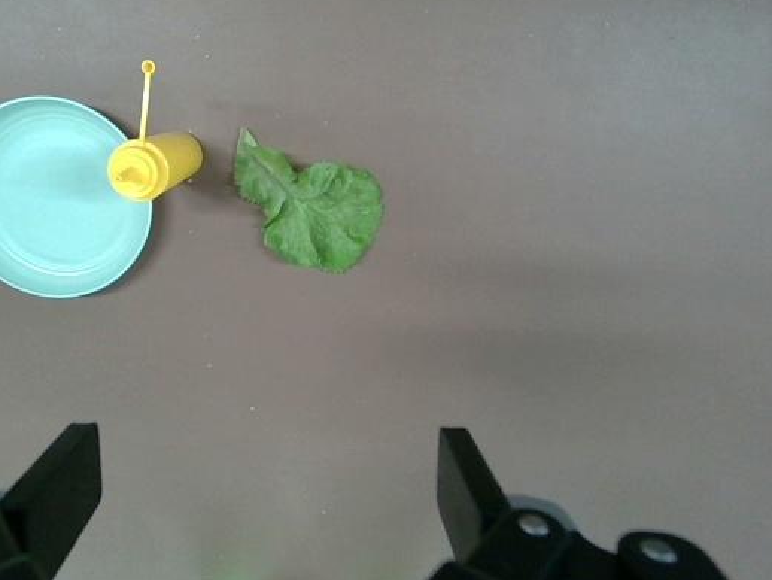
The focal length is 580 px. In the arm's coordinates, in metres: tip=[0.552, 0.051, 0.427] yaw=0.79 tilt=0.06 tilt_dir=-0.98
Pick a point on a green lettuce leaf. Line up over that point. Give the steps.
Green lettuce leaf: pixel (324, 209)
Going straight down, the gripper lands at: (302, 217)
Offset right in the image: about 0.022 m
Offset up in the image: about 0.008 m
Image right, in the arm's axes = (cos(yaw), sin(yaw)) = (cos(0.79), sin(0.79)) = (0.704, 0.710)
Image up, in the arm's axes = (-sin(yaw), cos(yaw)) = (-0.710, 0.704)
Move = offset right * image right + offset up * image up = 0.022 * (0.704, 0.710) + 0.008 * (-0.710, 0.704) = (0.010, 0.021) m
Goal = tip + move = (0.552, 0.051) + (0.010, 0.021) = (0.562, 0.072) m
Length of the move = sqrt(0.010^2 + 0.021^2) = 0.023 m
Lined up to begin with (within 0.02 m)? 0.023 >= 0.02, so no
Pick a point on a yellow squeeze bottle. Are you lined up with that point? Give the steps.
Yellow squeeze bottle: pixel (145, 167)
Going straight down, the gripper lands at: (302, 217)
Offset right in the image: about -0.112 m
Offset up in the image: about 0.061 m
Image right, in the arm's axes = (cos(yaw), sin(yaw)) = (cos(0.79), sin(0.79)) = (0.704, 0.710)
Image up, in the arm's axes = (-sin(yaw), cos(yaw)) = (-0.710, 0.704)
Move = offset right * image right + offset up * image up = -0.112 * (0.704, 0.710) + 0.061 * (-0.710, 0.704) = (-0.122, -0.037) m
Goal = tip + move = (0.552, 0.051) + (-0.122, -0.037) = (0.430, 0.014) m
Length of the move = sqrt((-0.122)^2 + (-0.037)^2) = 0.127 m
Lined up (within 0.02 m)? 0.127 >= 0.02, so no
